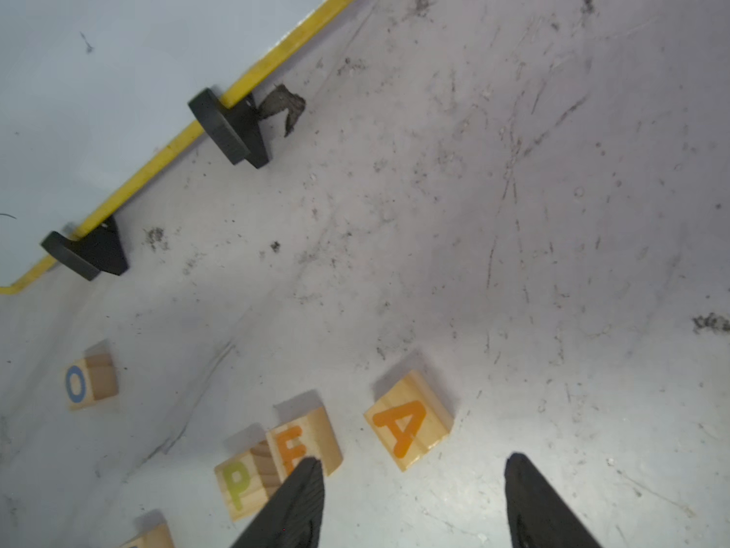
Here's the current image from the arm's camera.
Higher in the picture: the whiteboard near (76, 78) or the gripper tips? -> the whiteboard near (76, 78)
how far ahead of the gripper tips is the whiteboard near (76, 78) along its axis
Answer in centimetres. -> 11.9
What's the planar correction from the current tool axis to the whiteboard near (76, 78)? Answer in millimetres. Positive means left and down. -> [163, -101]
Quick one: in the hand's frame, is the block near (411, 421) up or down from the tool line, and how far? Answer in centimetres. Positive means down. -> 2.8
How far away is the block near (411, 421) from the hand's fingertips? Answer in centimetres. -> 5.2
